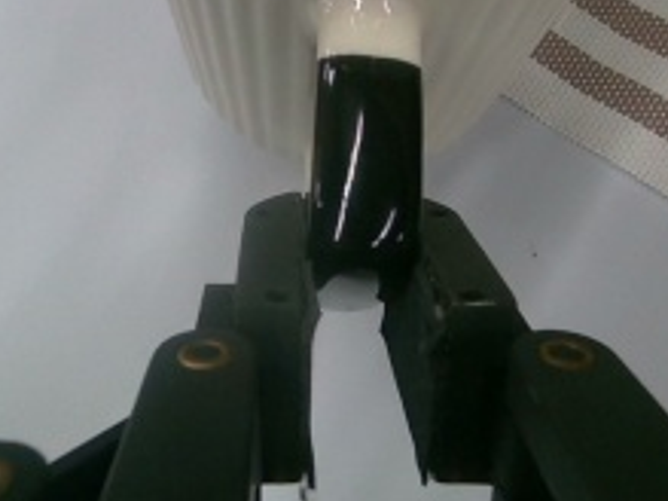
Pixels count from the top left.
Q1. What's the distance to pixel (41, 325) from the camera position? No need to be exact.
A1. approx. 19 cm

Q2. Locate a ribbed cream mug and estimate the distance from the camera (centimetres).
A2. (276, 10), 8 cm

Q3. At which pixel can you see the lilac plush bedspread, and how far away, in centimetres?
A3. can't see any lilac plush bedspread

